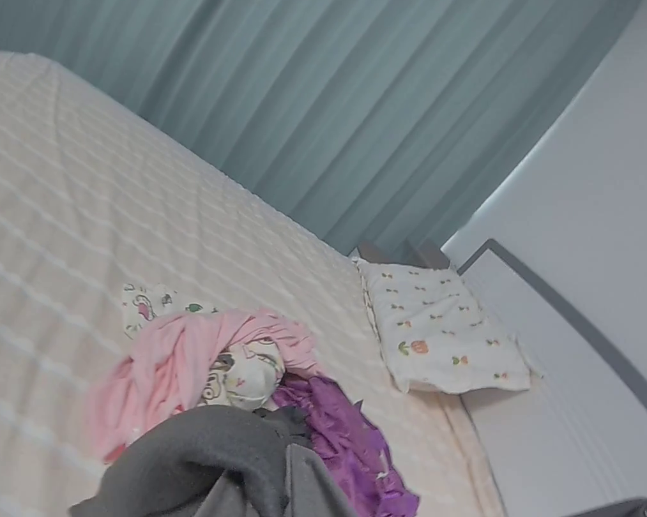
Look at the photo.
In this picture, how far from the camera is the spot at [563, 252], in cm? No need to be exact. 101 cm
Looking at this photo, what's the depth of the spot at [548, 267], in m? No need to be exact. 1.03 m
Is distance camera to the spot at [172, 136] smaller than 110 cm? no
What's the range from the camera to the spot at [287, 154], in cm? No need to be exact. 154 cm
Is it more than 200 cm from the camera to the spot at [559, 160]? no
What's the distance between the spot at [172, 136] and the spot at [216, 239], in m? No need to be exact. 1.01 m
